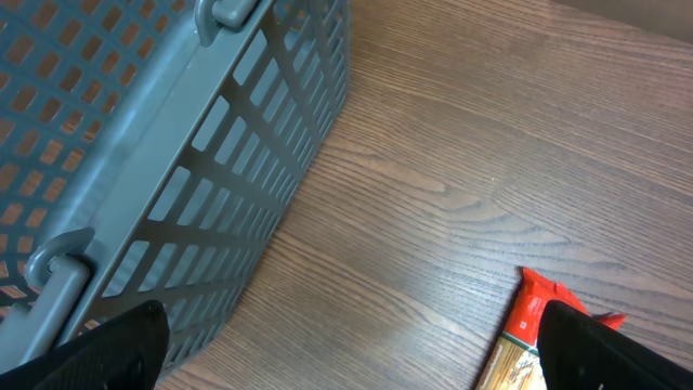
Prompt: How far the fingers are from the grey plastic basket located at (171,102) in millimeters?
Response: Distance from the fingertips to the grey plastic basket located at (171,102): 101 millimetres.

